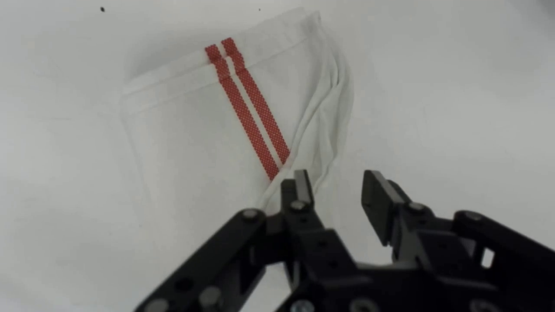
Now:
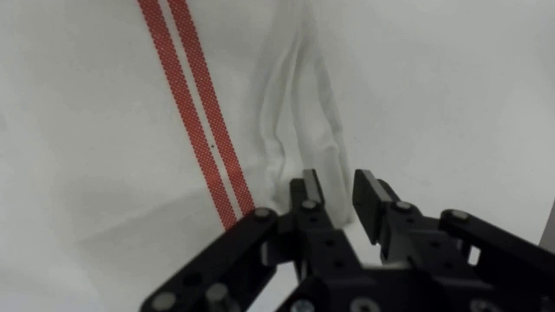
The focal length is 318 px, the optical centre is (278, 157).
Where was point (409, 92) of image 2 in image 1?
hidden
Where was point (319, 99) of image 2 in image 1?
hidden
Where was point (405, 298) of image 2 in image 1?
on the gripper
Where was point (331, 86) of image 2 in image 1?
hidden
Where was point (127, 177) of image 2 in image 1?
hidden
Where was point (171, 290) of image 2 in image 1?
on the gripper
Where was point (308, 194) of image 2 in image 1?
on the gripper
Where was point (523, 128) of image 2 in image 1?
out of view
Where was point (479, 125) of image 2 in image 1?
hidden
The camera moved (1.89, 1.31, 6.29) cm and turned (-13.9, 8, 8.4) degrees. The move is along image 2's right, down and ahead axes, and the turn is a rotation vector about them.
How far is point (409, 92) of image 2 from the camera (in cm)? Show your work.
Same point in image 1: hidden, so can't triangulate
Estimated depth ≈ 26.4 cm
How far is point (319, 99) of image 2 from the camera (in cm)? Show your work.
Same point in image 1: hidden, so can't triangulate
Estimated depth ≈ 21.6 cm
